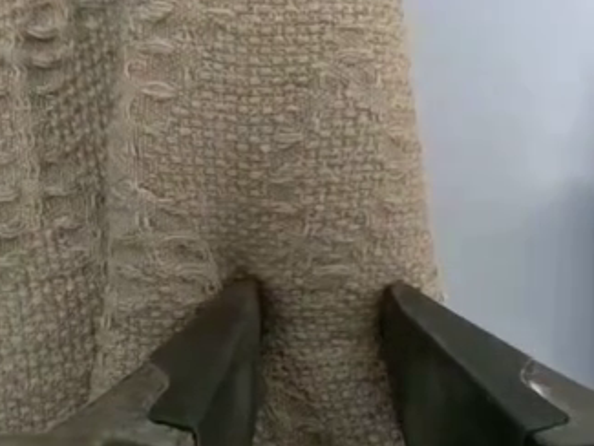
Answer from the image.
| fingertips to the cloth seen at 44,103 | 54 mm left, 36 mm up and 21 mm forward |
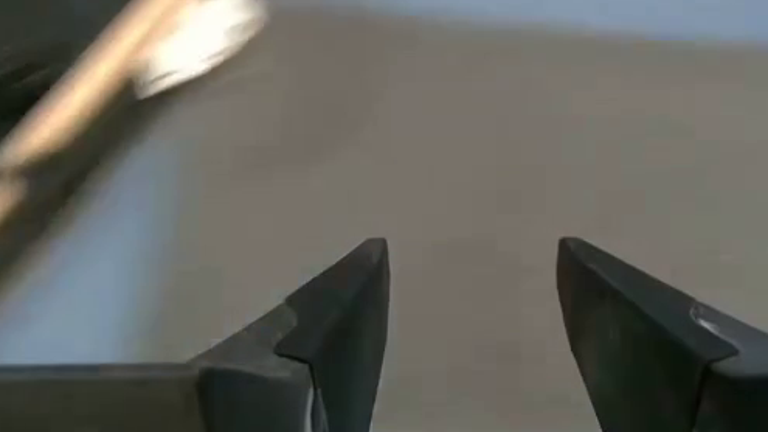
| fingertips to the small white tag | 123 mm left, 44 mm up and 188 mm forward |
